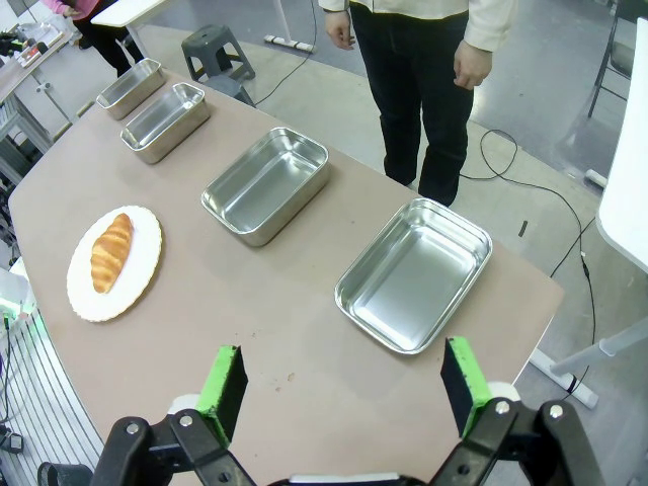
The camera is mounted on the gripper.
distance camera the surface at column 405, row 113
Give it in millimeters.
It's about 1169 millimeters away.
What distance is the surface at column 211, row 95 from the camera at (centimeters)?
I'd estimate 74.3 centimeters.
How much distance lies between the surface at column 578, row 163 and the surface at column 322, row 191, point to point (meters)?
Approximately 1.629 meters.
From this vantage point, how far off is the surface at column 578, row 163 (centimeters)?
Depth: 150.0 centimeters.
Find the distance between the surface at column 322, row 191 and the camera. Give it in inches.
It's 22.1 inches away.
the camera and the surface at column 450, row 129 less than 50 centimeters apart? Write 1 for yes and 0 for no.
0
